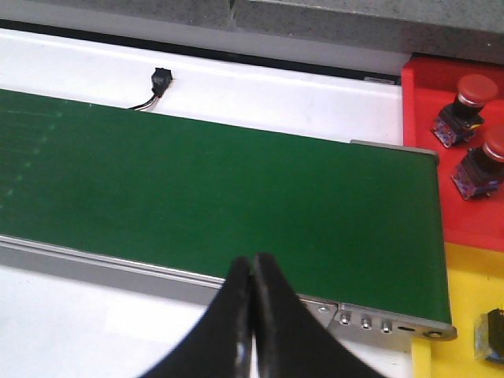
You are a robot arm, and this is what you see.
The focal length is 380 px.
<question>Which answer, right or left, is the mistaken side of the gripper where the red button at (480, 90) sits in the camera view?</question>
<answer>Left</answer>
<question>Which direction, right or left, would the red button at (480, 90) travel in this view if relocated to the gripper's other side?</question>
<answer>Left</answer>
